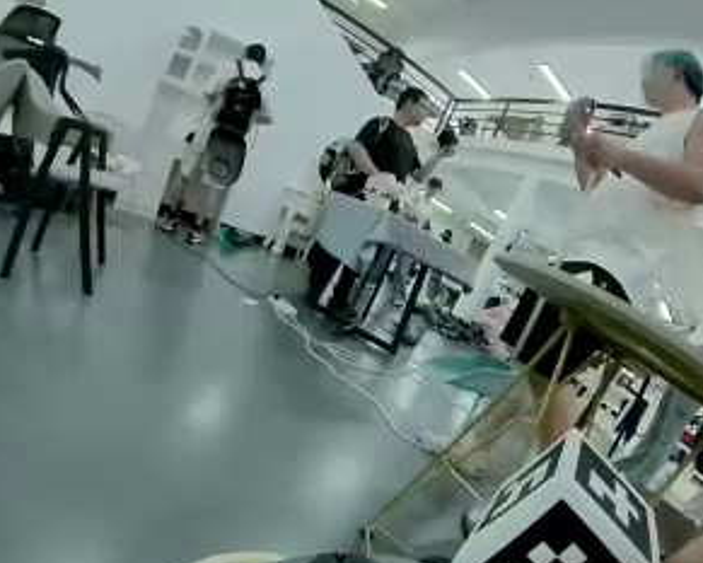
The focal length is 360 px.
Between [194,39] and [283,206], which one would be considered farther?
[283,206]

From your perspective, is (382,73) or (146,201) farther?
(382,73)

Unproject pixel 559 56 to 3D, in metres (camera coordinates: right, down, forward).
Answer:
(4.053, -4.638, 6.546)

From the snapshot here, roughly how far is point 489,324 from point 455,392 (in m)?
3.317

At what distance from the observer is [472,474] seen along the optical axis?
4.255 ft

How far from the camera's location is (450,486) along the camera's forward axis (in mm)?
1144

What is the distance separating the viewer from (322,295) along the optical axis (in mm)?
2821

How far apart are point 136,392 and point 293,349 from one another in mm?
891

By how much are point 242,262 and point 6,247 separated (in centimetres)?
183.4

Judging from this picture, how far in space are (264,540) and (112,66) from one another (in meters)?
4.165

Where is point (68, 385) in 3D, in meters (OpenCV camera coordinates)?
(-0.744, 0.238, 0.782)

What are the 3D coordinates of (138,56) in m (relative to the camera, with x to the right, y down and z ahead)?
(-1.986, -2.282, 3.127)

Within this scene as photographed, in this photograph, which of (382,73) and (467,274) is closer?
(467,274)

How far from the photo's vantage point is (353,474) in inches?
38.28

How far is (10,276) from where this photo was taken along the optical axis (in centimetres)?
114.8

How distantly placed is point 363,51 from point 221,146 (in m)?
4.828

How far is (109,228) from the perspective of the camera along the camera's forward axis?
7.879 feet

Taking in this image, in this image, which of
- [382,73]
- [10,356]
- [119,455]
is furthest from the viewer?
[382,73]

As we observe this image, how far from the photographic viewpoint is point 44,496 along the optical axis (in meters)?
0.466

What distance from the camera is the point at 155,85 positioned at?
130.20 inches

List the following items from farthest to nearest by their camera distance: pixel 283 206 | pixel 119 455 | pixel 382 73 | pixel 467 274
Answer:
pixel 382 73, pixel 283 206, pixel 467 274, pixel 119 455

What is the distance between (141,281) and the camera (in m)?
1.688

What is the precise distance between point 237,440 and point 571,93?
30.901ft
